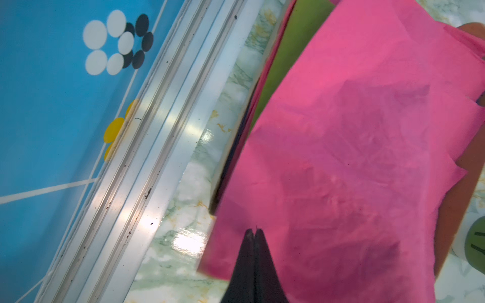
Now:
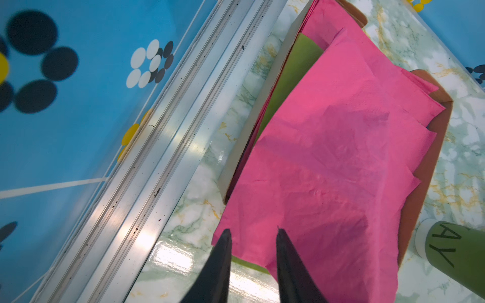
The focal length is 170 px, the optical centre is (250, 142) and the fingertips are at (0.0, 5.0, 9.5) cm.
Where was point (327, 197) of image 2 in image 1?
[347, 207]
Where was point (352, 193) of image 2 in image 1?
[383, 202]
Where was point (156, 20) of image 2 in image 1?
out of view
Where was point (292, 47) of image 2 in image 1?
[294, 5]
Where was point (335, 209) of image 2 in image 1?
[358, 224]
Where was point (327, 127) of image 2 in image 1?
[344, 110]
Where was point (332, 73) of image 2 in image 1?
[350, 35]
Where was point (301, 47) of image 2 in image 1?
[307, 5]
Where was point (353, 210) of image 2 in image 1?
[386, 227]
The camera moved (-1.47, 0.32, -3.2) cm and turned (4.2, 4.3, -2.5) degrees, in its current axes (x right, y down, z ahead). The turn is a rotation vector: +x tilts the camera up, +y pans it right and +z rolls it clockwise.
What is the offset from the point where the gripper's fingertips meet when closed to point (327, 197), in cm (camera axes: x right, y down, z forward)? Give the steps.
In image 1: (347, 207)
Lens distortion: small
Without the rotation = (347, 207) rotated by (-4.2, -4.3, 2.5) degrees = (330, 223)
Shift in y = 223 - 197 = 26 px
Pixels from centre = 223 - 142 = 81 px
Depth = (focal length * move down - pixels from centre * move ahead) / shift = (170 * 0.32 - 81 * (-3.2)) / 26 = (54.4 - (-259.2)) / 26 = 313.6 / 26 = 12.1 cm
Right of the camera ≈ 5.4 cm
Down from the camera ≈ 3.7 cm
From the fingertips = (right, down, depth) - fingertips = (5.4, 3.7, 12.1) - (0.0, 5.0, 9.5) = (5.4, -1.3, 2.6) cm
If I closed now, would that point be between the fingertips? no
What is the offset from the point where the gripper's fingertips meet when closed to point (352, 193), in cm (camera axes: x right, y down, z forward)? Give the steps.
In image 1: (383, 202)
Lens distortion: small
Without the rotation = (383, 202) rotated by (-4.2, -4.3, 2.5) degrees = (364, 218)
Shift in y = 218 - 193 = 25 px
Pixels from centre = 218 - 142 = 76 px
Depth = (focal length * move down - pixels from centre * move ahead) / shift = (170 * 0.32 - 76 * (-3.2)) / 25 = (54.4 - (-243.2)) / 25 = 297.6 / 25 = 11.9 cm
Right of the camera ≈ 7.1 cm
Down from the camera ≈ 3.4 cm
From the fingertips = (right, down, depth) - fingertips = (7.1, 3.4, 11.9) - (0.0, 5.0, 9.5) = (7.1, -1.6, 2.4) cm
If I closed now, would that point be between the fingertips? no
